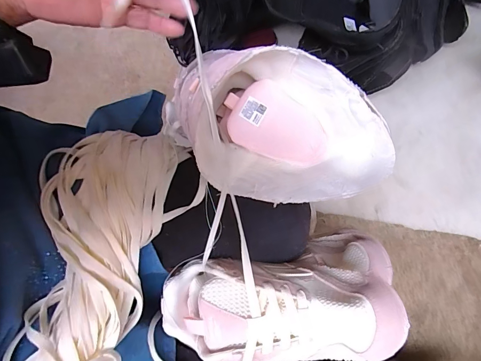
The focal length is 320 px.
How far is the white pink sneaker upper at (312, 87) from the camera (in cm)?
32.3
